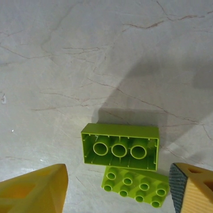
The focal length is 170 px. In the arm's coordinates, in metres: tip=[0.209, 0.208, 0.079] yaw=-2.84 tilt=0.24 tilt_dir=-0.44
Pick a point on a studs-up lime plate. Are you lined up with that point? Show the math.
Studs-up lime plate: at (136, 186)
Spot straight below the gripper: (129, 132)
Offset right in the image ≈ 0.006 m
Offset up in the image ≈ -0.062 m
Image right, in the arm's axes = (cos(yaw), sin(yaw)) = (cos(-2.84), sin(-2.84)) = (-0.955, -0.297)
Image up, in the arm's axes = (-sin(yaw), cos(yaw)) = (0.297, -0.955)
Move = offset right * image right + offset up * image up = 0.006 * (-0.955, -0.297) + (-0.062) * (0.297, -0.955) = (-0.024, 0.057) m
Goal = tip + move = (0.209, 0.208) + (-0.024, 0.057) = (0.185, 0.265) m
Length of the move = sqrt((-0.024)^2 + 0.057^2) = 0.062 m
Lined up (within 0.02 m)? 0.062 >= 0.02, so no
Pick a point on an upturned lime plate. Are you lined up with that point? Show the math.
Upturned lime plate: at (120, 147)
Spot straight below the gripper: (129, 132)
Offset right in the image ≈ -0.008 m
Offset up in the image ≈ -0.016 m
Image right, in the arm's axes = (cos(yaw), sin(yaw)) = (cos(-2.84), sin(-2.84)) = (-0.955, -0.297)
Image up, in the arm's axes = (-sin(yaw), cos(yaw)) = (0.297, -0.955)
Move = offset right * image right + offset up * image up = -0.008 * (-0.955, -0.297) + (-0.016) * (0.297, -0.955) = (0.003, 0.018) m
Goal = tip + move = (0.209, 0.208) + (0.003, 0.018) = (0.212, 0.226) m
Length of the move = sqrt(0.003^2 + 0.018^2) = 0.018 m
Lined up (within 0.02 m)? 0.018 < 0.02, so yes
